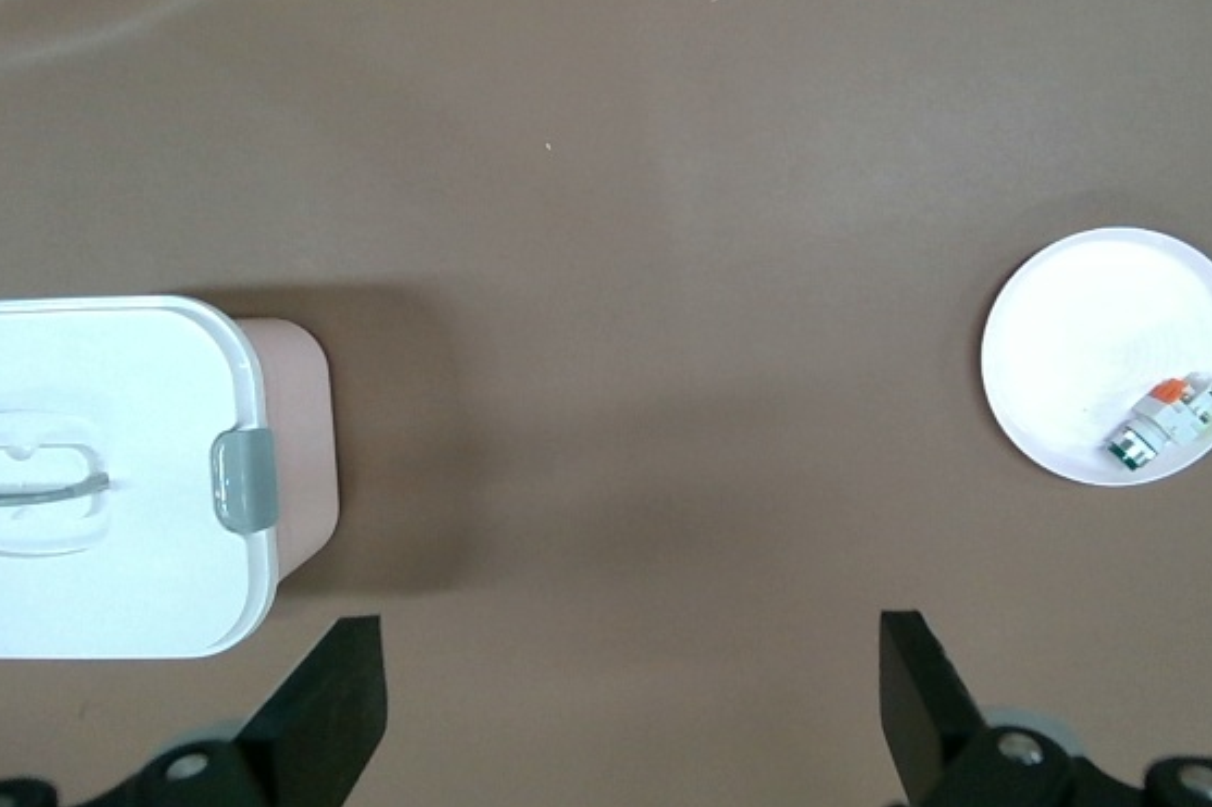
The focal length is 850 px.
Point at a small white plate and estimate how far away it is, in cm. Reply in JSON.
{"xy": [1115, 309], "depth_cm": 60.3}
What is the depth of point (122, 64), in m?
0.687
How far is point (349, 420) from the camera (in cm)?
68.4
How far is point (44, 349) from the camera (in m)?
0.542
